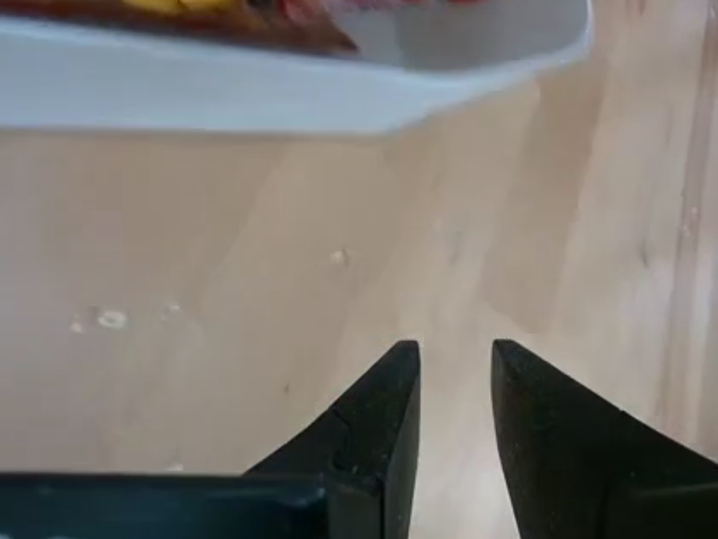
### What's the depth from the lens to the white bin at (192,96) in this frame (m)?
0.142 meters

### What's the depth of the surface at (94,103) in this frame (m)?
0.138 meters

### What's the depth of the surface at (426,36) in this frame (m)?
0.203 meters

